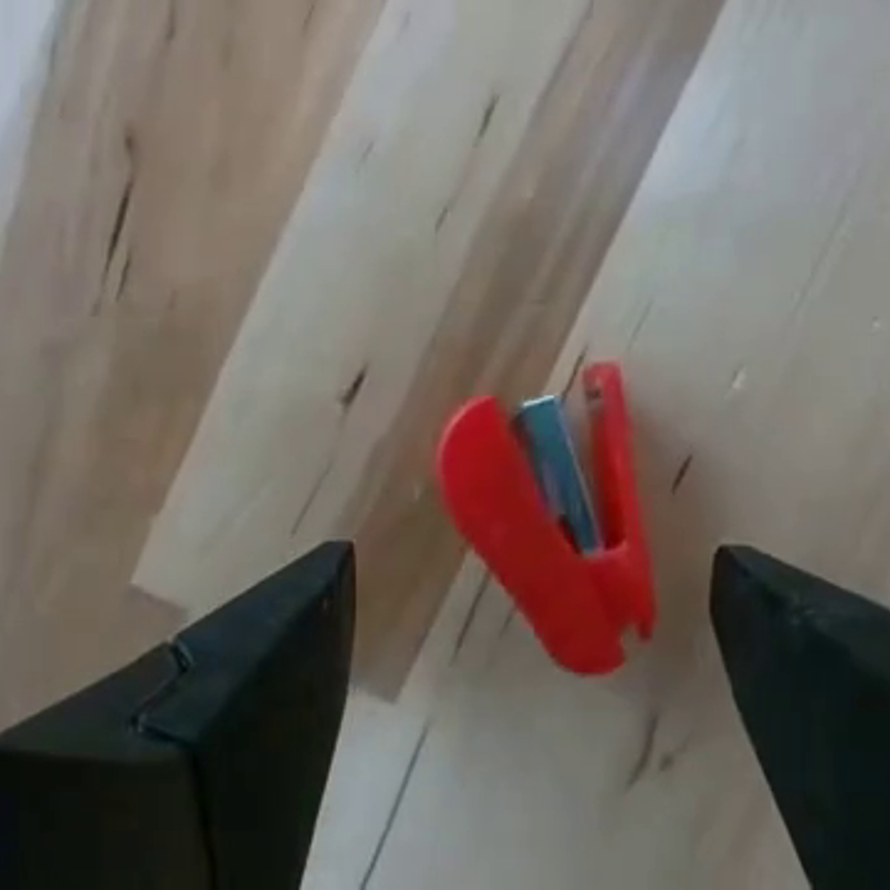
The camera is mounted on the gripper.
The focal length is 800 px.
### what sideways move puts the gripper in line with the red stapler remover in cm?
0.3 centimeters right

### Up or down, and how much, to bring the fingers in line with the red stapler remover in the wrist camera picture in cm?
0.8 centimeters up

